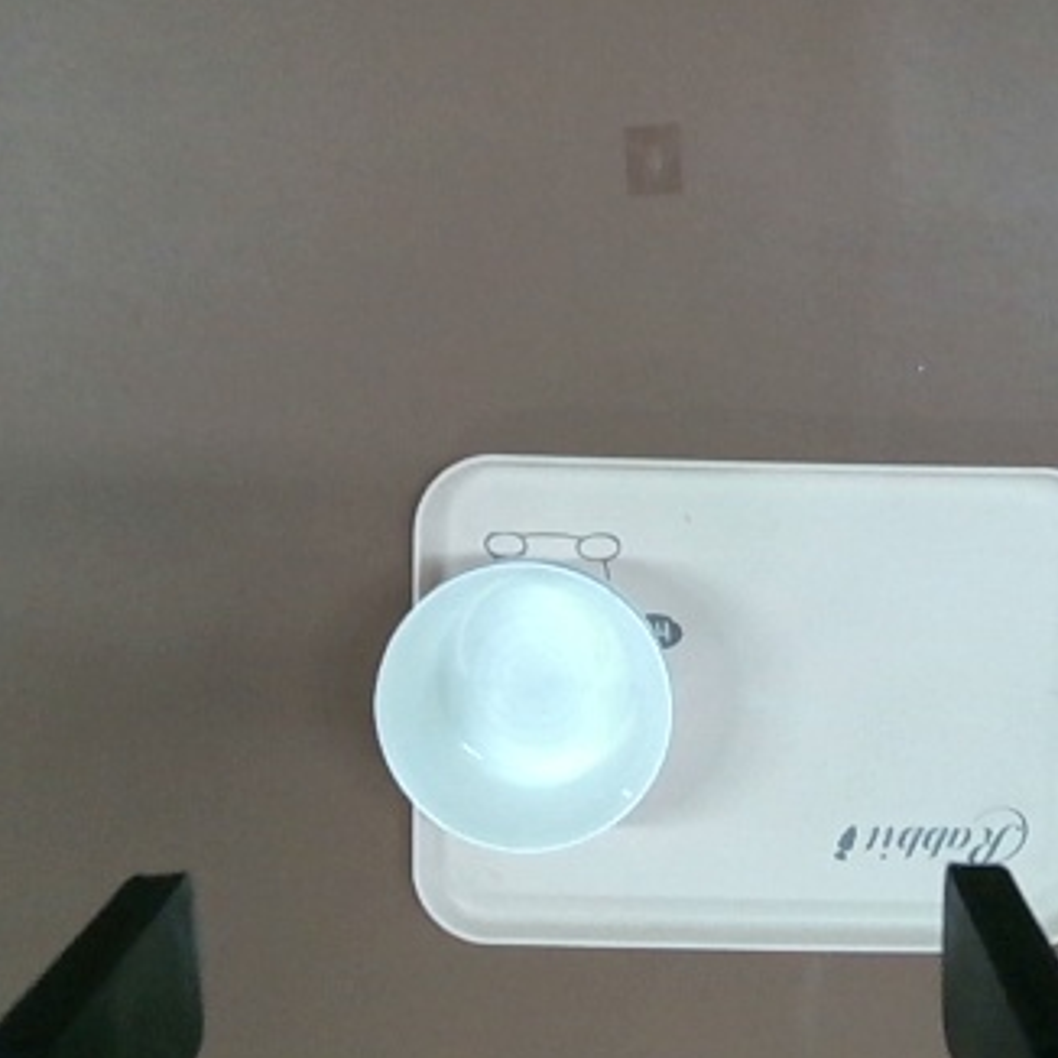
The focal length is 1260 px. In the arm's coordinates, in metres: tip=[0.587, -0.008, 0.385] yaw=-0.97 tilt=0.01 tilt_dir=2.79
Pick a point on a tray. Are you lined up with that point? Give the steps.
Tray: at (881, 631)
Spot straight below the gripper: (643, 473)
Gap right in the picture ≈ 0.104 m
Gap up in the picture ≈ -0.073 m
Picture right, in the arm's axes = (cos(yaw), sin(yaw)) = (cos(-0.97), sin(-0.97)) = (0.565, -0.825)
Picture up, in the arm's axes = (-sin(yaw), cos(yaw)) = (0.825, 0.565)
Move = gap right × picture right + gap up × picture up = 0.104 × (0.565, -0.825) + (-0.073) × (0.825, 0.565) = (-0.001, -0.127) m
New position = tip + move = (0.587, -0.008) + (-0.001, -0.127) = (0.586, -0.135) m
Length of the move = √((-0.001)² + (-0.127)²) = 0.127 m
Lined up (within 0.02 m)? 0.127 ≥ 0.02, so no
